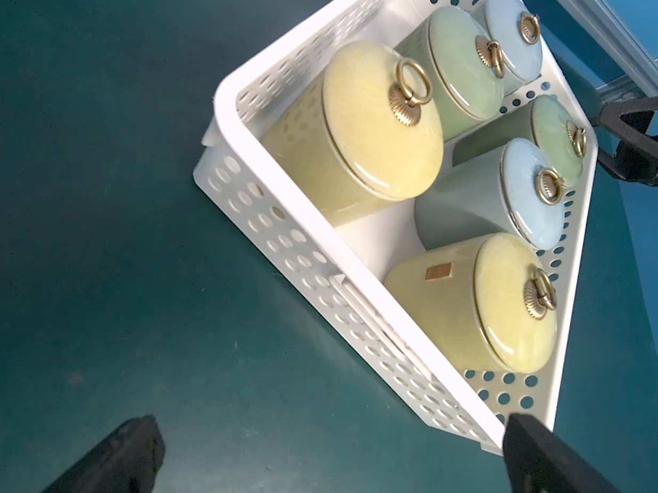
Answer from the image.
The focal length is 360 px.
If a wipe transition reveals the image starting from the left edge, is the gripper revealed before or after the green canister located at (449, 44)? Before.
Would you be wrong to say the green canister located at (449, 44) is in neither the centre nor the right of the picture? Yes.
